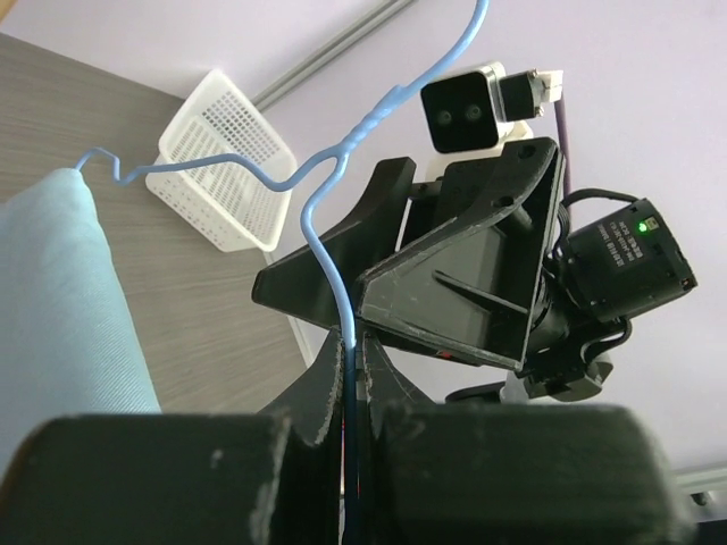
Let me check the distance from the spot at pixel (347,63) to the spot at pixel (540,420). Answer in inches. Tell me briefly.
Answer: ~41.7in
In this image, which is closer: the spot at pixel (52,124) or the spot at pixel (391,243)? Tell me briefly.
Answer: The spot at pixel (391,243) is closer.
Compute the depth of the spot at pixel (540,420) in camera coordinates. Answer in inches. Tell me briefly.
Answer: I'd estimate 1.3in.
